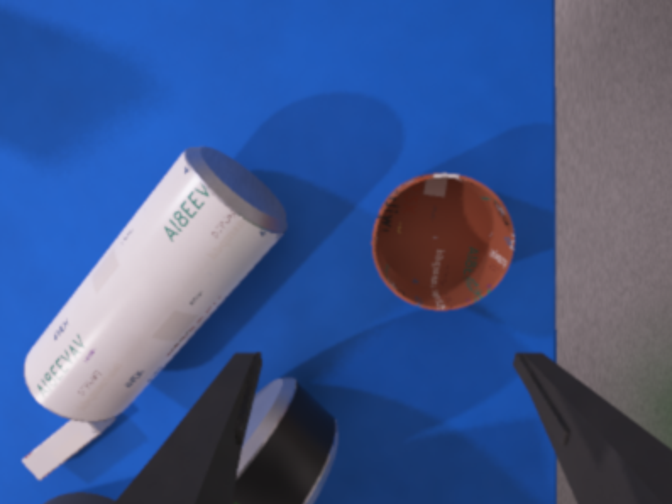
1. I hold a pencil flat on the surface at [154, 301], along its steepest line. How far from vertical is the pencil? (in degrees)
71
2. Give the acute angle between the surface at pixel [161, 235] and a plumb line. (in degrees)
78
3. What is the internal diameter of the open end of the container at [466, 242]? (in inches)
2.1
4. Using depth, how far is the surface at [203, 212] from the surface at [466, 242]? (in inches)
4.7
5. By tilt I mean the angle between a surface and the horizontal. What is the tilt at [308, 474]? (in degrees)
59
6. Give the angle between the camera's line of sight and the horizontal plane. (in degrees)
77
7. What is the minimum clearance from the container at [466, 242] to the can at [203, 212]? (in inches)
1.5
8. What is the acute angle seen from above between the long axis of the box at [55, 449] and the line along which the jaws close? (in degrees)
39
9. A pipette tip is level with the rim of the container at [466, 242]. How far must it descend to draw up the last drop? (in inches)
1.2
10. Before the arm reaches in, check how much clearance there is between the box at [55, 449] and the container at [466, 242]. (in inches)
7.1
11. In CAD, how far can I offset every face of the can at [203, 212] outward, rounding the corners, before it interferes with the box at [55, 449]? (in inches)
1.1
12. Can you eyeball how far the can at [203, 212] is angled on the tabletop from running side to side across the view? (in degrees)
47
